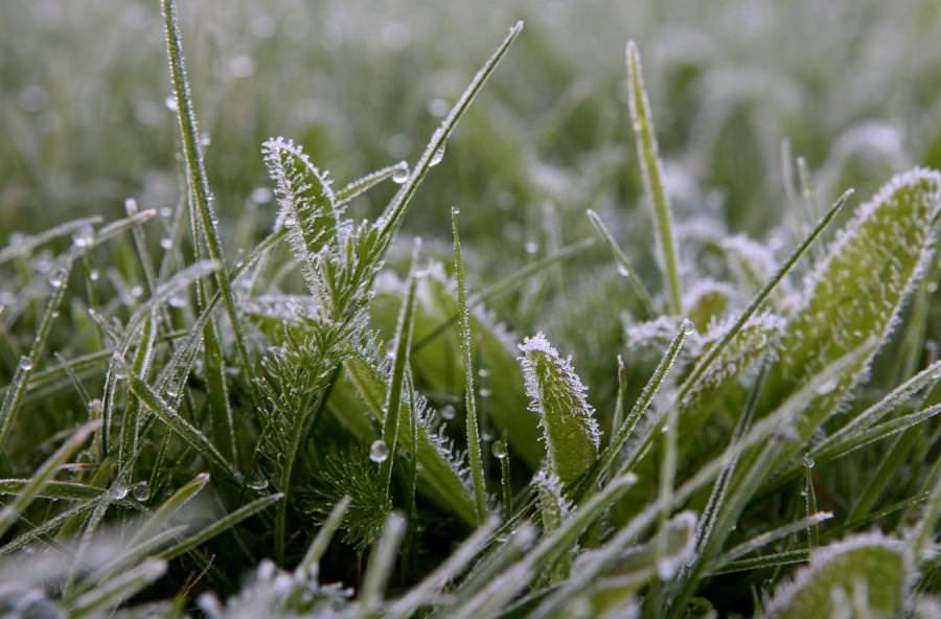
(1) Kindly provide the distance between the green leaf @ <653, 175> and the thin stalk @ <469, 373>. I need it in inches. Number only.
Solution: 2.3
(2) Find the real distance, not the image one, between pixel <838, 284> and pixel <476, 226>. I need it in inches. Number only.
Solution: 3.8
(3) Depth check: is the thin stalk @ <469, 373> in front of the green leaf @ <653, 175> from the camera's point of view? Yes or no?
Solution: yes
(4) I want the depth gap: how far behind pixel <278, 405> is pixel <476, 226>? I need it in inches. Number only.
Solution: 4.1
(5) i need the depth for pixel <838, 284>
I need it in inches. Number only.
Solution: 8.0
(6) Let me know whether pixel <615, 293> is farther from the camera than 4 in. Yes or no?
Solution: yes
